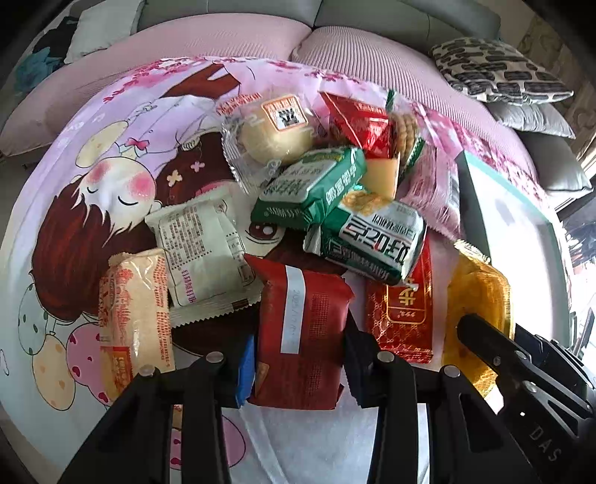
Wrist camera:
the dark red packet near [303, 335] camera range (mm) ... 96
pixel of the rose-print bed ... Not in view
